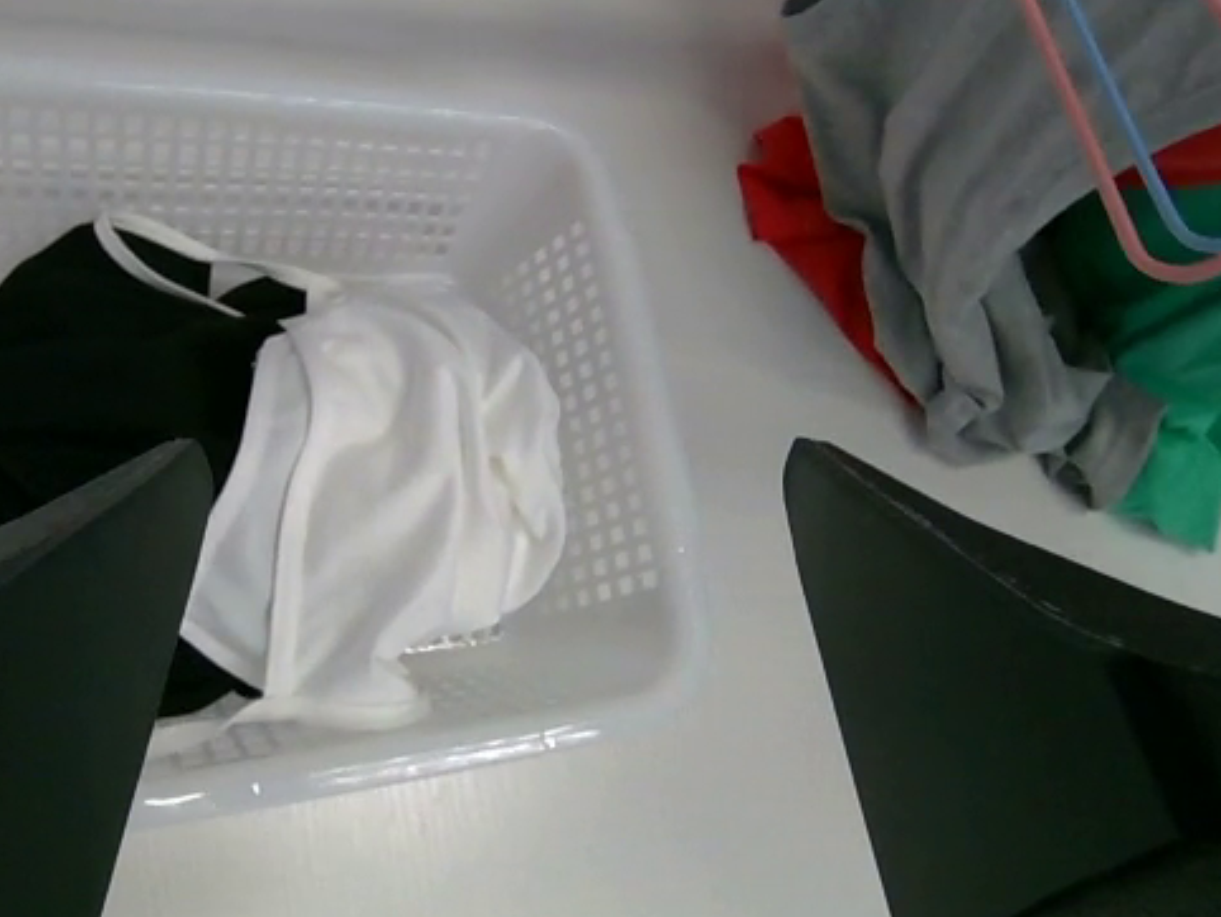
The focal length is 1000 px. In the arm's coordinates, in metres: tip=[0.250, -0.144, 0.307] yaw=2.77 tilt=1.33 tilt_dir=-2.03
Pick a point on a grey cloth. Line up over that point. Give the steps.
Grey cloth: at (946, 153)
Spot straight below the gripper: (295, 646)
Gap right in the image ≈ 0.291 m
Gap up in the image ≈ 0.241 m
Image right, in the arm's axes = (cos(yaw), sin(yaw)) = (cos(2.77), sin(2.77)) = (-0.932, 0.363)
Image up, in the arm's axes = (-sin(yaw), cos(yaw)) = (-0.363, -0.932)
Move = gap right * image right + gap up * image up = 0.291 * (-0.932, 0.363) + 0.241 * (-0.363, -0.932) = (-0.359, -0.119) m
New position = tip + move = (0.250, -0.144) + (-0.359, -0.119) = (-0.109, -0.263) m
Length of the move = sqrt((-0.359)^2 + (-0.119)^2) = 0.378 m
Lined up already (within 0.02 m)? 0.378 >= 0.02, so no
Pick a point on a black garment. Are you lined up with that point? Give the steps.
Black garment: at (79, 368)
Spot straight below the gripper: (295, 646)
Gap right in the image ≈ -0.081 m
Gap up in the image ≈ 0.087 m
Image right, in the arm's axes = (cos(yaw), sin(yaw)) = (cos(2.77), sin(2.77)) = (-0.932, 0.363)
Image up, in the arm's axes = (-sin(yaw), cos(yaw)) = (-0.363, -0.932)
Move = gap right * image right + gap up * image up = -0.081 * (-0.932, 0.363) + 0.087 * (-0.363, -0.932) = (0.044, -0.110) m
New position = tip + move = (0.250, -0.144) + (0.044, -0.110) = (0.294, -0.254) m
Length of the move = sqrt(0.044^2 + (-0.110)^2) = 0.118 m
Lined up (within 0.02 m)? 0.118 >= 0.02, so no
